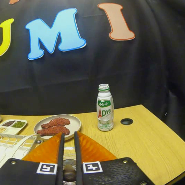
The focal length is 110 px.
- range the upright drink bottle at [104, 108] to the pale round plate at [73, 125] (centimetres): 17
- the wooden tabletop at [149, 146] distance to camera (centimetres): 28
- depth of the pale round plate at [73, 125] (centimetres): 46
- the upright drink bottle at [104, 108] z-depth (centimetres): 38
